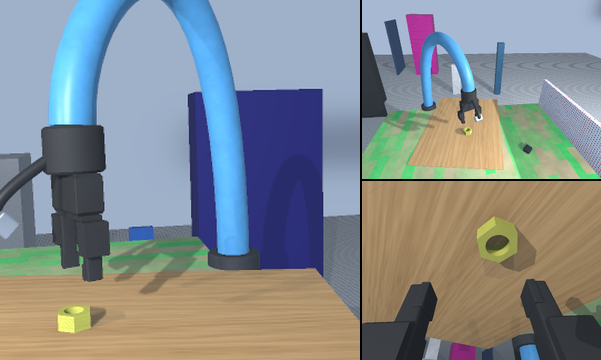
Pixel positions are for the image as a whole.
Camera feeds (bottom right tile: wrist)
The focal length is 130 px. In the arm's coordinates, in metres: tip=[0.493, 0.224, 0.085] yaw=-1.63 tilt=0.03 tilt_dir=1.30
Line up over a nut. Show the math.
Nut: at (499, 249)
Where the gripper would land: (479, 250)
Gap right in the image ≈ 0.022 m
Gap up in the image ≈ -0.007 m
Image right, in the arm's axes = (cos(yaw), sin(yaw)) = (cos(-1.63), sin(-1.63)) = (-0.059, -0.998)
Image up, in the arm's axes = (-sin(yaw), cos(yaw)) = (0.998, -0.059)
Move = gap right · image right + gap up · image up = 0.022 · (-0.059, -0.998) + (-0.007) · (0.998, -0.059) = (-0.008, -0.022) m
Target = tip + move = (0.493, 0.224) + (-0.008, -0.022) = (0.485, 0.202) m
Length of the move = √((-0.008)² + (-0.022)²) = 0.023 m
Already lined up (within 0.02 m)? 0.023 ≥ 0.02, so no
